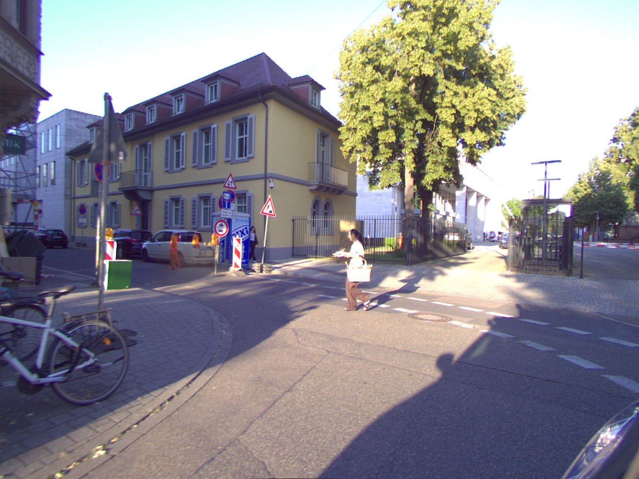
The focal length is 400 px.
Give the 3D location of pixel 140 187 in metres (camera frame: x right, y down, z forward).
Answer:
(-11.80, -3.32, 25.29)

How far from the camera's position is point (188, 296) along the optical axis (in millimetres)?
9178

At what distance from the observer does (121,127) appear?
4.63 meters

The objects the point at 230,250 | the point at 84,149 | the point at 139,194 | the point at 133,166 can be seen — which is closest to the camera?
the point at 230,250

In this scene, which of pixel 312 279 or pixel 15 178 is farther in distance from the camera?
pixel 15 178

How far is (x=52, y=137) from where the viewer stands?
37830 mm

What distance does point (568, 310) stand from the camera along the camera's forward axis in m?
8.88

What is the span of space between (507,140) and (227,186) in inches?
687

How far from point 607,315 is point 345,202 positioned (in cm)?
1919

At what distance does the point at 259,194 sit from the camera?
1956 centimetres

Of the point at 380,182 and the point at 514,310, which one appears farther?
the point at 380,182

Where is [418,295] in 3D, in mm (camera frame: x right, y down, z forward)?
(2438, 1346, 10083)

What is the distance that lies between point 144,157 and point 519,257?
24.0m

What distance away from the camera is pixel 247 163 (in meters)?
20.1

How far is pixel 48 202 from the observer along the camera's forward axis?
3863 centimetres

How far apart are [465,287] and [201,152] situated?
16684 mm

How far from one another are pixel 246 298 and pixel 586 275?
39.3ft

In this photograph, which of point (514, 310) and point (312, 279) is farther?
point (312, 279)

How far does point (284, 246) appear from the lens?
2016 centimetres

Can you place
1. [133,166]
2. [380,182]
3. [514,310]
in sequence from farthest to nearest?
[133,166]
[380,182]
[514,310]

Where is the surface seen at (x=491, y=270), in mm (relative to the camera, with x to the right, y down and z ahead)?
(6572, 1128, 15735)

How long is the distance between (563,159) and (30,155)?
22.6m

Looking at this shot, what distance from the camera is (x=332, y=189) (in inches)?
964
